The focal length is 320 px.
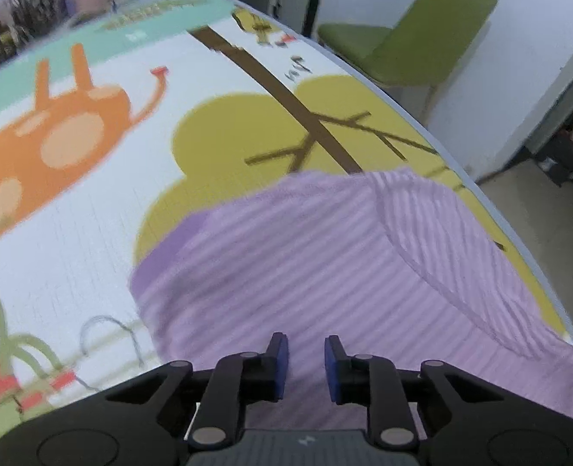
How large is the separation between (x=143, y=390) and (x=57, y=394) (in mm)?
130

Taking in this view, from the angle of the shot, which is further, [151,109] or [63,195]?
[151,109]

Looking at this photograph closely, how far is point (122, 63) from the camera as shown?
33.3cm

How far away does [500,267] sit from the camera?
0.631ft

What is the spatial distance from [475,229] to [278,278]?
152 mm

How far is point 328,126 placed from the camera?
0.925 ft

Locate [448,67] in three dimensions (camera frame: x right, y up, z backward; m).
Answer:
(0.628, 0.675, -1.034)

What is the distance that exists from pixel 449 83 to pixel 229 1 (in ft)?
3.694

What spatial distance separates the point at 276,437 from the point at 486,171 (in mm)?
1604

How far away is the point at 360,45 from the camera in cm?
106.8

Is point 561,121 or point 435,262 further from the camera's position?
point 561,121

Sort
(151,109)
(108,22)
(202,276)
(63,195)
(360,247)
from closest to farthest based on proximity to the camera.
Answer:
(202,276), (360,247), (63,195), (151,109), (108,22)

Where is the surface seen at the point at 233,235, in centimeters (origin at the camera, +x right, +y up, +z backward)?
(-2.7, -0.1, -16.3)

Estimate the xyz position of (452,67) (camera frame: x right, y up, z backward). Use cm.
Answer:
(64.6, 68.2, -103.5)

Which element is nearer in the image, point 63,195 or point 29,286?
point 29,286

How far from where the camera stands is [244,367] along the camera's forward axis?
0.093 meters

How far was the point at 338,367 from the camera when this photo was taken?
9.6 cm

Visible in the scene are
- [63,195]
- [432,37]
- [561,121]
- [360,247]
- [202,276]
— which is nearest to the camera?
[202,276]

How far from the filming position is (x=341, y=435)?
54 millimetres

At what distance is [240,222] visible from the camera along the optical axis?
0.545ft

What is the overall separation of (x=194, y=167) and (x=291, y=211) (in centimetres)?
10.4

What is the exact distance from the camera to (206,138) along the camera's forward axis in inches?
10.01

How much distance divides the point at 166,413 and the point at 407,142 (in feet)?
0.985
